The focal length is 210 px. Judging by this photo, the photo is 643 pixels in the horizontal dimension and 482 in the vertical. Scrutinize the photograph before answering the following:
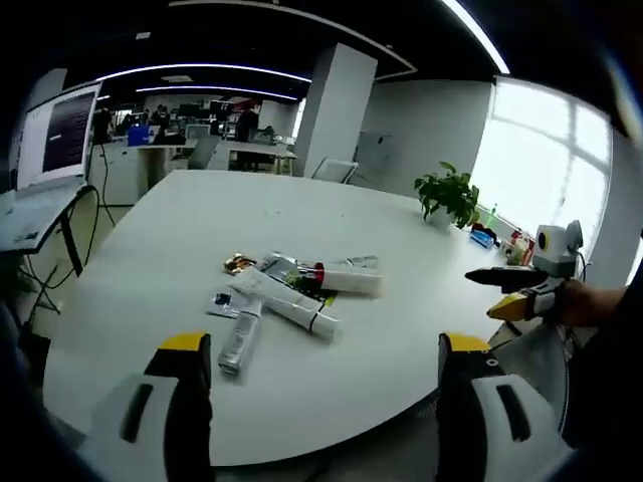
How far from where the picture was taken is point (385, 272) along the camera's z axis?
48.5cm

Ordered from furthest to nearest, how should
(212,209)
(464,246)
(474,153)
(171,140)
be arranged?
(474,153) > (171,140) > (464,246) > (212,209)

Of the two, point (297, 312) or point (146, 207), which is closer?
point (297, 312)

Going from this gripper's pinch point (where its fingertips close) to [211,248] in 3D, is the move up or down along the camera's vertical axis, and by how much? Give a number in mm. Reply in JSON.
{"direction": "up", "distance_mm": 34}

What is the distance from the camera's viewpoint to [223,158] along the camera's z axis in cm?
203.2

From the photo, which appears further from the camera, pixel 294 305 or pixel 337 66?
pixel 337 66

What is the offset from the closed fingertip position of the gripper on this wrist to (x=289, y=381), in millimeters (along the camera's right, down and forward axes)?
(-40, 115, 84)

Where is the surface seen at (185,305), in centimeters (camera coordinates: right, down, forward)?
(-20.9, 9.7, 25.5)

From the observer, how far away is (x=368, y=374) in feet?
0.78

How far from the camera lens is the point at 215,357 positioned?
20.4 cm

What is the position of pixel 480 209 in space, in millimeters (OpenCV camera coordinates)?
(1804, -362, 1965)

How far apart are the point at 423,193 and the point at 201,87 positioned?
6.85 m

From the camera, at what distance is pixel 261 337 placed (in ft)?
0.83

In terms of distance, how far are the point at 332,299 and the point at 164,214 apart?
1.653 feet

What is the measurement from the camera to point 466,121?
6.483ft

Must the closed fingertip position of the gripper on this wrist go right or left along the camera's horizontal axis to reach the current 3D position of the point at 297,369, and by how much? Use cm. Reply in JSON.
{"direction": "left", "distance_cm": 3.2}

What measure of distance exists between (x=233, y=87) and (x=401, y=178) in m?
5.50

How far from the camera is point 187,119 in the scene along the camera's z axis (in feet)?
13.34

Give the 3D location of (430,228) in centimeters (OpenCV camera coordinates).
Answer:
(51.9, -6.0, 95.8)

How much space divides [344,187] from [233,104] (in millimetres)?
4586

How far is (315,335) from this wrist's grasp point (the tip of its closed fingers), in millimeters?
180

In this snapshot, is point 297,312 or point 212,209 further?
point 212,209

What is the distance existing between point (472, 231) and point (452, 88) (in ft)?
8.05

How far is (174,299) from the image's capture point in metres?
0.26

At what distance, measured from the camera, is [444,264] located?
0.61 metres

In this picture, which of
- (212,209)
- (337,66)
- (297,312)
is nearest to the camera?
(297,312)

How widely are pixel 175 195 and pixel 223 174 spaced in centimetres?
41.0
